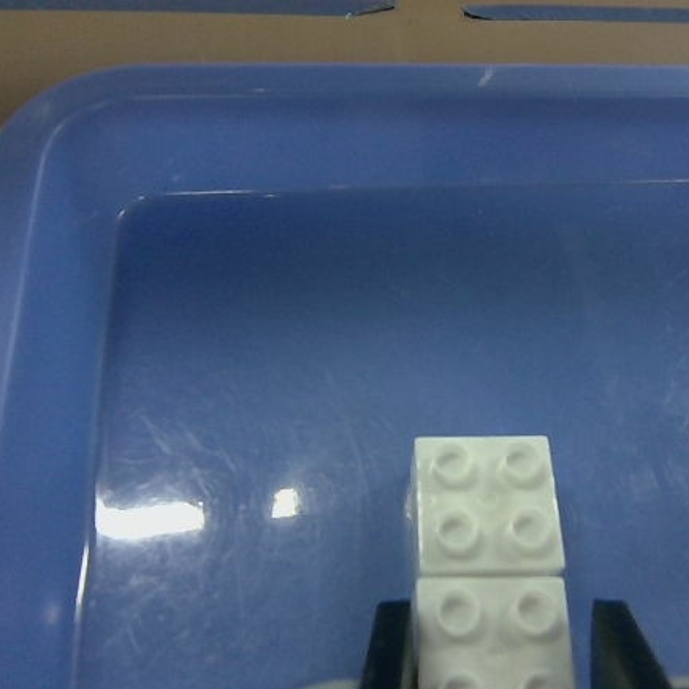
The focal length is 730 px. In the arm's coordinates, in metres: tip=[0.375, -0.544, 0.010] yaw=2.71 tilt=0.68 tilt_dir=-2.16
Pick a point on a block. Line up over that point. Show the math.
Block: at (496, 677)
Going straight down, the gripper lands at: (504, 650)
Gap right in the picture ≈ -0.004 m
Gap up in the picture ≈ -0.007 m
Picture right, in the arm's axes = (cos(yaw), sin(yaw)) = (cos(2.71), sin(2.71)) = (-0.908, 0.418)
Picture up, in the arm's axes = (-sin(yaw), cos(yaw)) = (-0.418, -0.908)
Move = gap right * picture right + gap up * picture up = -0.004 * (-0.908, 0.418) + (-0.007) * (-0.418, -0.908) = (0.007, 0.005) m
Target = tip + move = (0.375, -0.544) + (0.007, 0.005) = (0.382, -0.539) m
Distance to move = sqrt(0.007^2 + 0.005^2) = 0.009 m
Already lined up (within 0.02 m)? 0.009 < 0.02, so yes
